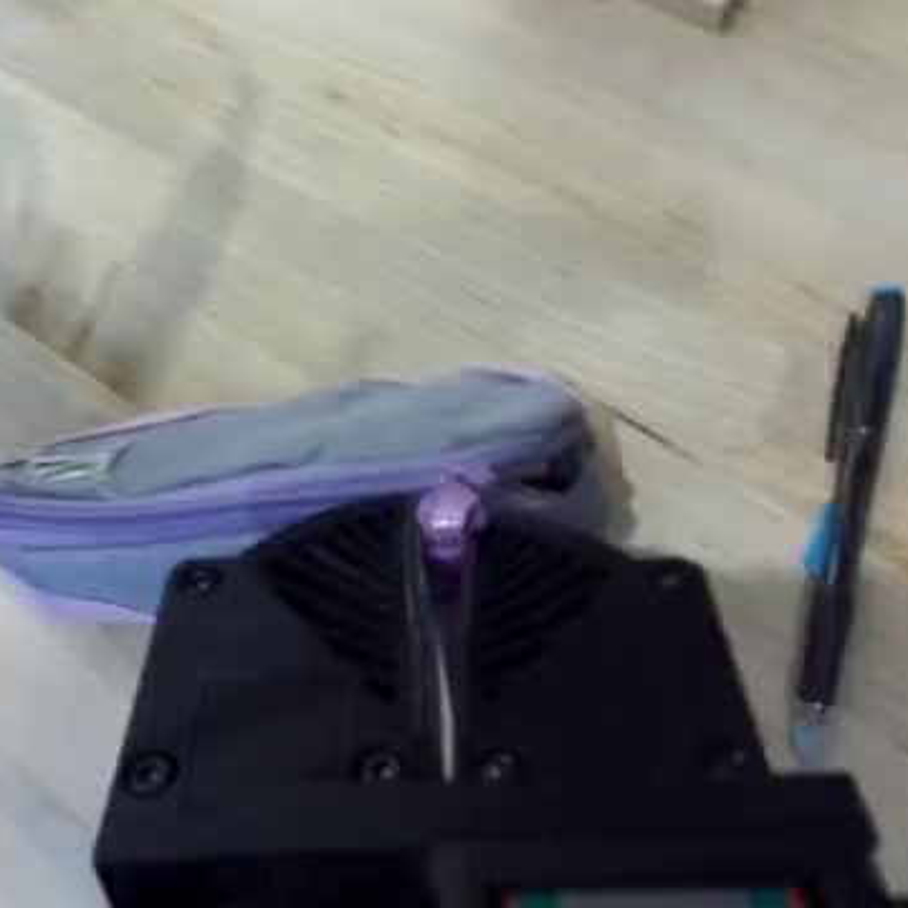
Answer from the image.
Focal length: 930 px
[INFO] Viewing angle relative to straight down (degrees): 18
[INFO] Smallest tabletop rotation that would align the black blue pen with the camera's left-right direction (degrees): 77
